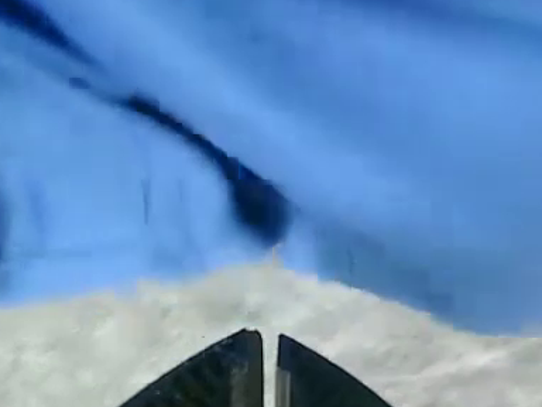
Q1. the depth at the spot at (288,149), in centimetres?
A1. 13.5 centimetres

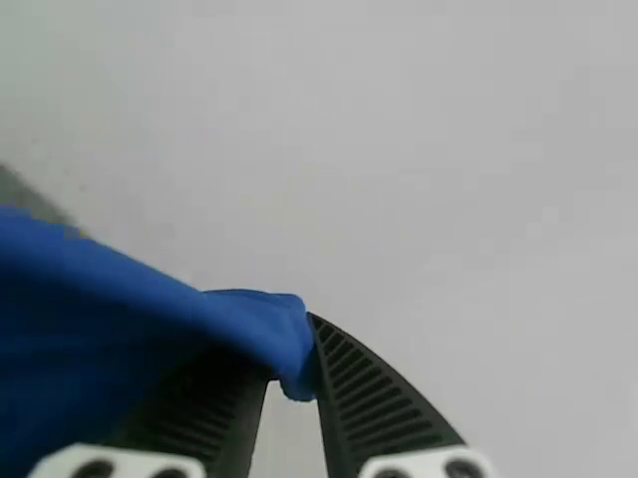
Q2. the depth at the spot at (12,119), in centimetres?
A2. 50.4 centimetres

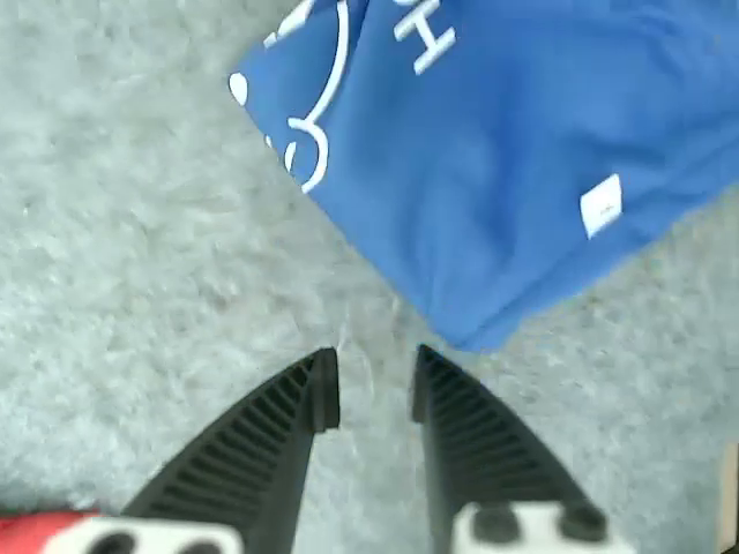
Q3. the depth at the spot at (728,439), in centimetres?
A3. 24.4 centimetres

